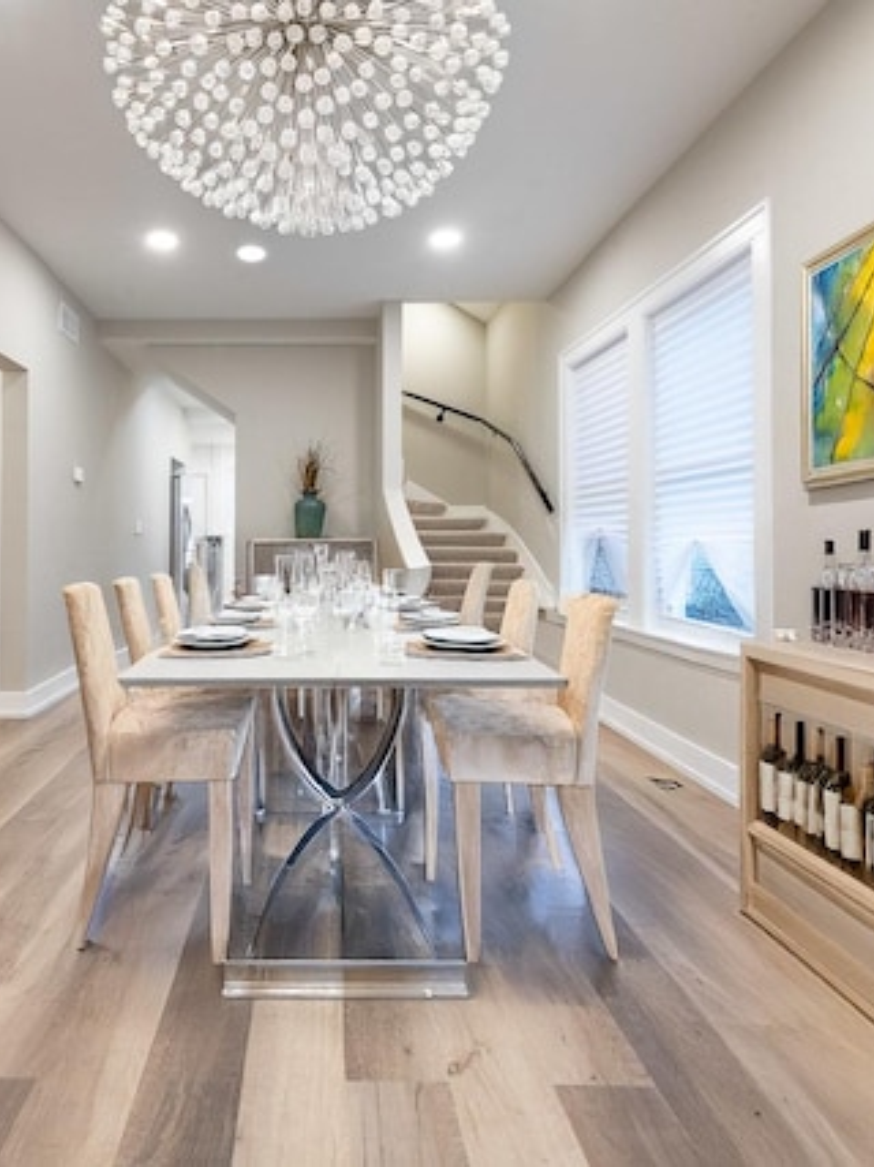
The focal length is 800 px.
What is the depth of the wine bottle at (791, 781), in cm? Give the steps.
Endpoints: (796, 721), (793, 827)
Physical size ≈ 27.5 cm
Size in the image = √((796 - 793)² + (827 - 721)²) = 106 px
Depth = focal length × physical size / size in the image = 800 × 27.5 / 106 = 207.5 cm
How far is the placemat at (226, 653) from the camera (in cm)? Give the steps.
Endpoints: (161, 651), (272, 647)
Physical size ≈ 29.8 cm
Size in the image = √((272 - 161)² + (651 - 647)²) = 111 px
Depth = focal length × physical size / size in the image = 800 × 29.8 / 111 = 214.8 cm
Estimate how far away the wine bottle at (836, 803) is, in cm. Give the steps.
Endpoints: (841, 736), (831, 854)
Physical size ≈ 28.2 cm
Size in the image = √((841 - 831)² + (854 - 736)²) = 118 px
Depth = focal length × physical size / size in the image = 800 × 28.2 / 118 = 191.2 cm
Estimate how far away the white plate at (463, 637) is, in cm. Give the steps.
Endpoints: (421, 636), (504, 642)
Physical size ≈ 22.7 cm
Size in the image = √((504 - 421)² + (642 - 636)²) = 83 px
Depth = focal length × physical size / size in the image = 800 × 22.7 / 83 = 218.8 cm
